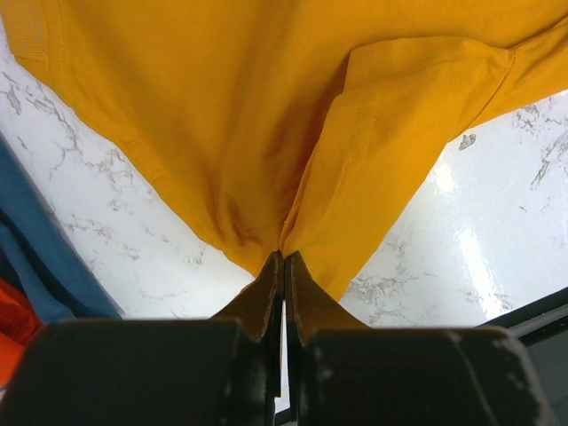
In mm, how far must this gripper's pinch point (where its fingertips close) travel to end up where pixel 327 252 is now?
34

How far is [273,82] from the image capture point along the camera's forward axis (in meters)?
0.17

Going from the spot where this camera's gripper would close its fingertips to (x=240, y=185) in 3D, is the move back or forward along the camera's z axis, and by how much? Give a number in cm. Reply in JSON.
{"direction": "forward", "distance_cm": 3.8}

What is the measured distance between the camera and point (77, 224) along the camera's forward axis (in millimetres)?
203

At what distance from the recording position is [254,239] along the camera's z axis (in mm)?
199

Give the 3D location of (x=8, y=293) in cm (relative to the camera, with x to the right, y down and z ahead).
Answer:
(-15.4, 4.3, 18.9)

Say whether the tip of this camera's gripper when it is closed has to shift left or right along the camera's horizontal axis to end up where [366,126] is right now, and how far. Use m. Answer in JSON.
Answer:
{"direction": "right", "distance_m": 0.036}

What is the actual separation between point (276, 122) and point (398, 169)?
64 millimetres

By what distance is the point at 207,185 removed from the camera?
191mm

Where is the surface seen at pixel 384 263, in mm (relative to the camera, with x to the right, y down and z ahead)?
(62, 32, 227)

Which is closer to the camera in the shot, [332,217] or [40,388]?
[40,388]

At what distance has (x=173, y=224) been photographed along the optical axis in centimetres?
20.7

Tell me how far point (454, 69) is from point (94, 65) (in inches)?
6.66

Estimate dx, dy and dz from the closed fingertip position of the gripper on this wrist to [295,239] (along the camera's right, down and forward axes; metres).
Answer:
(0.005, -0.007, 0.007)

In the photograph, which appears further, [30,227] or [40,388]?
[30,227]

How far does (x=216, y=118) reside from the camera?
0.18 meters

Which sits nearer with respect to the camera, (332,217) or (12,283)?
(332,217)

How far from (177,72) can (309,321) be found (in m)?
0.14

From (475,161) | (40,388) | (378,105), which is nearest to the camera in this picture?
(40,388)

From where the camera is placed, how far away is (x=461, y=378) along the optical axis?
0.03 meters

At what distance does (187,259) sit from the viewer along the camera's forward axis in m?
0.22

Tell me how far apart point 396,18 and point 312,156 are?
7.6cm

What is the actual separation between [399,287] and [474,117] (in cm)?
11.7

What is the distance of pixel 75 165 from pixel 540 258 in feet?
0.97

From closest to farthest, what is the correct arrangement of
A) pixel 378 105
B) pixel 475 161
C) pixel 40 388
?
pixel 40 388
pixel 378 105
pixel 475 161

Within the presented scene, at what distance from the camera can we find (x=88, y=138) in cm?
18.4

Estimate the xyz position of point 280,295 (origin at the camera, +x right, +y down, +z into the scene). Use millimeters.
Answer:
(-2, 22, 95)
